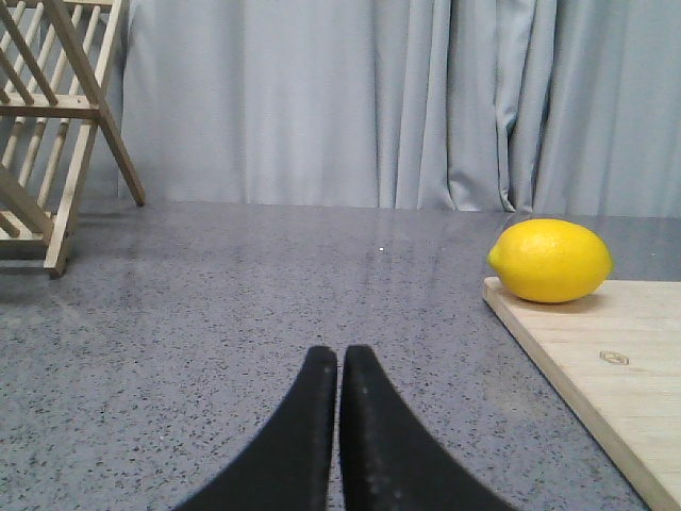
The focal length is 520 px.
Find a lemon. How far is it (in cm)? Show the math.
Pixel: (550, 260)
Edges: (550, 218), (550, 302)
Size in pixels = 302 − 218 = 84 px
Physical size ≈ 6.4 cm
Depth = focal length × physical size / size in pixels = 520 × 6.4 / 84 = 39.6 cm
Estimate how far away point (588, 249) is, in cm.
38.2
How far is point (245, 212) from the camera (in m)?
0.719
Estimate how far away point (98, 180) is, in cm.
73.8
